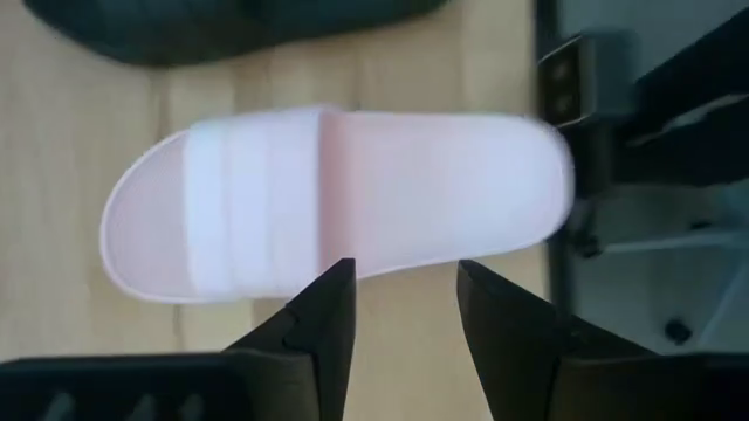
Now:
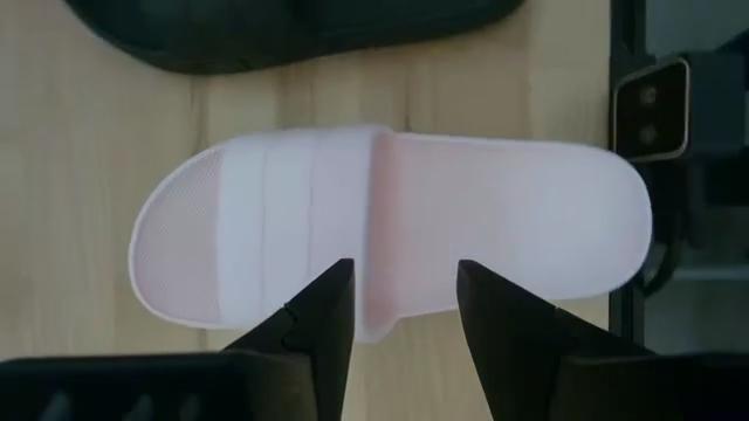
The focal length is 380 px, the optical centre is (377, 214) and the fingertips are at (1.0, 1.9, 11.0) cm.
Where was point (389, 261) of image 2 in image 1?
[345, 226]
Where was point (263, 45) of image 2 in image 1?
[219, 37]
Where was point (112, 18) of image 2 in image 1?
[73, 17]
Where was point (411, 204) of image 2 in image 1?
[363, 174]
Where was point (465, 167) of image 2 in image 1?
[410, 139]
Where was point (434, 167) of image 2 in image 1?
[383, 140]
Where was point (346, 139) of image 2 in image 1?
[296, 120]
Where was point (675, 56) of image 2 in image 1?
[572, 37]
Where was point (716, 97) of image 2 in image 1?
[609, 71]
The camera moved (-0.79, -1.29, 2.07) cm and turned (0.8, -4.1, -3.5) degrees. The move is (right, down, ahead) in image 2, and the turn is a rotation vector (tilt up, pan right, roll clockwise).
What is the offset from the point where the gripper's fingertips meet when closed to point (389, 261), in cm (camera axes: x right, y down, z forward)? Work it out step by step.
In image 1: (345, 226)
Lens distortion: small
Corrected for the turn = (345, 226) rotated by (-0.8, 4.1, 3.5) degrees = (371, 230)
Disparity in y = 230 − 261 = -31 px
Pixels from centre = 230 − 214 = 16 px
Depth = (focal length × move down − pixels from centre × move ahead) / disparity = (380 × (-1.29) − 16 × 2.07) / (-31) = (-490.2 − 33.12) / (-31) = -523.32 / (-31) = 16.9 cm
Right of the camera = (x − centre x) × depth / focal length = (389 − 377) × 16.9 / 380 = 0.5 cm
Down from the camera = (y − centre y) × depth / focal length = (261 − 214) × 16.9 / 380 = 2.1 cm
From the fingertips = (right, down, depth) − fingertips = (0.5, 2.1, 16.9) − (1.0, 1.9, 11.0) = (-0.5, 0.2, 5.9) cm
Would closing now pinch that exact spot? no
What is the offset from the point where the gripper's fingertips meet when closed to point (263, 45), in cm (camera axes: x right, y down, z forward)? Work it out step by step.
In image 1: (219, 37)
Lens distortion: small
Corrected for the turn = (219, 37) rotated by (-0.8, 4.1, 3.5) degrees = (261, 40)
Disparity in y = 40 − 45 = -5 px, too small to triangulate
Depth by eye ≈ 17.8 cm
Right of the camera = (x − centre x) × depth / focal length = (263 − 377) × 17.8 / 380 = -5.3 cm
Down from the camera = (y − centre y) × depth / focal length = (45 − 214) × 17.8 / 380 = -7.9 cm
From the fingertips = (right, down, depth) − fingertips = (-5.3, -7.9, 17.8) − (1.0, 1.9, 11.0) = (-6.3, -9.8, 6.8) cm
Would closing now pinch that exact spot? no
